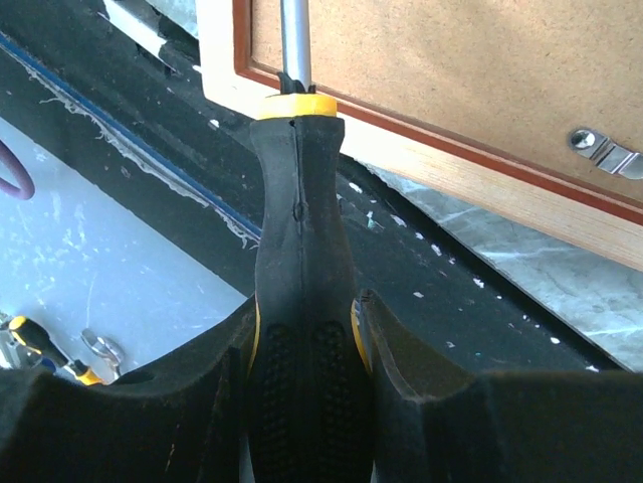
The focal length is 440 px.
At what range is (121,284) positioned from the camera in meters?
0.335

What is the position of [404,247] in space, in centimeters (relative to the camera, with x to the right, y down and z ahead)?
(3.5, 0.2, 18.5)

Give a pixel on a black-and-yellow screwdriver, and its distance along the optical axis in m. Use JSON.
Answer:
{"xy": [301, 201], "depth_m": 0.103}

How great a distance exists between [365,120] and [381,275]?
0.254 ft

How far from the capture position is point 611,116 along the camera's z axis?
0.120 meters

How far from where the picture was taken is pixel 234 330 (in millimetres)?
99

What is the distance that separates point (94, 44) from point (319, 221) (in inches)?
6.22

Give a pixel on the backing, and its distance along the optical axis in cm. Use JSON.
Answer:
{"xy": [524, 70], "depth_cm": 12.3}

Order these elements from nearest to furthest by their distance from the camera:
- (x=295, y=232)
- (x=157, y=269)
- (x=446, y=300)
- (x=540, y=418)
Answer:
(x=540, y=418) → (x=295, y=232) → (x=446, y=300) → (x=157, y=269)

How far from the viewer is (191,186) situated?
221mm

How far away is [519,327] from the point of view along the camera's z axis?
0.184 m

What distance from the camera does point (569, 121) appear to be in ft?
0.412

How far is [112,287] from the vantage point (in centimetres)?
34.6

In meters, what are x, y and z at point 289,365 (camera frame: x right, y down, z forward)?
(-0.006, 0.023, 0.080)

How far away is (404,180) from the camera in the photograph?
0.166 m

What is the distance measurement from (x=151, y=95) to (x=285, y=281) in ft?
0.461

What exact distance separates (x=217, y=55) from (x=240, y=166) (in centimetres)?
6.2

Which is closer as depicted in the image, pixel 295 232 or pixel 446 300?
pixel 295 232

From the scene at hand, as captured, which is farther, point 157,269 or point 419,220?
point 157,269
